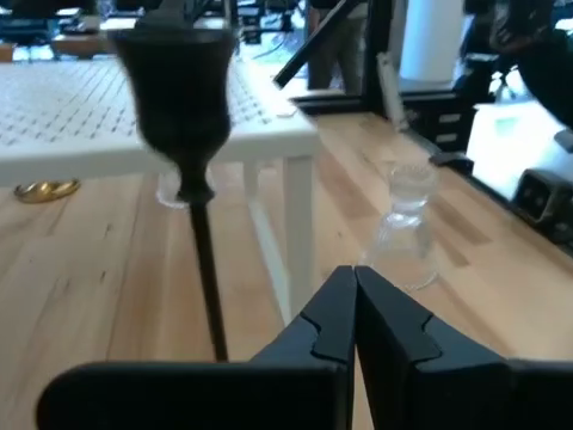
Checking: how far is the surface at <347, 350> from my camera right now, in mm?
Close to 61 mm.
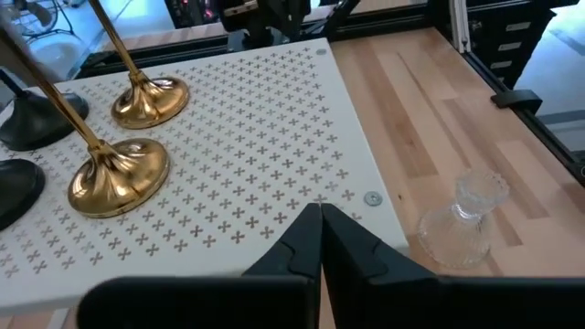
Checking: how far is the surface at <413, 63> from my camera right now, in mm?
Close to 571 mm.
